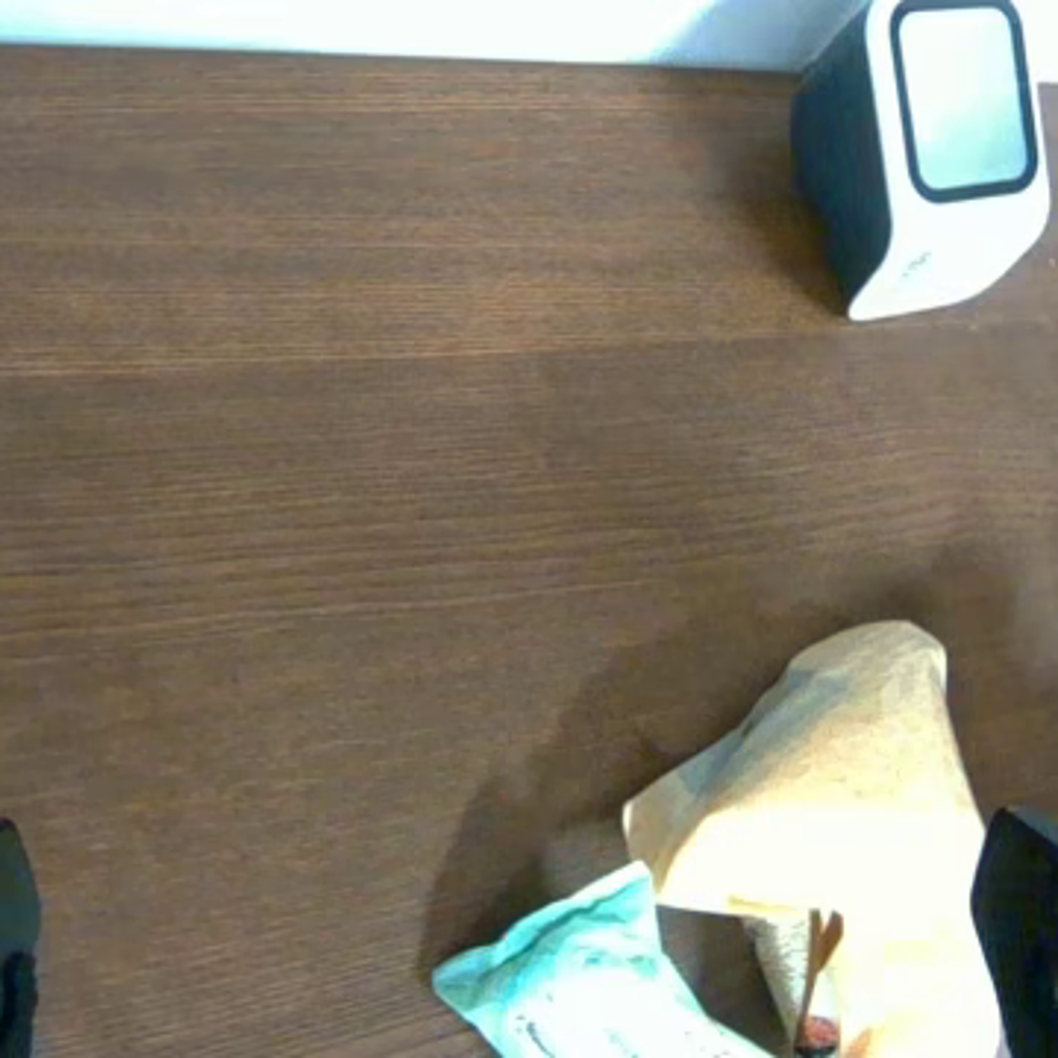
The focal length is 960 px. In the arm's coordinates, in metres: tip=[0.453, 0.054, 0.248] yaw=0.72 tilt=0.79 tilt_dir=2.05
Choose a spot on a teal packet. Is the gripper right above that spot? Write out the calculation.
Teal packet: at (571, 988)
Going straight down, the gripper lands at: (332, 839)
Gap right in the image: about 0.076 m
Gap up in the image: about -0.045 m
Image right, in the arm's axes = (cos(yaw), sin(yaw)) = (cos(0.72), sin(0.72)) = (0.752, 0.659)
Image up, in the arm's axes = (-sin(yaw), cos(yaw)) = (-0.659, 0.752)
Move = gap right * image right + gap up * image up = 0.076 * (0.752, 0.659) + (-0.045) * (-0.659, 0.752) = (0.087, 0.016) m
Goal = tip + move = (0.453, 0.054) + (0.087, 0.016) = (0.540, 0.070) m
Length of the move = sqrt(0.087^2 + 0.016^2) = 0.088 m
Lined up (within 0.02 m)? 0.088 >= 0.02, so no
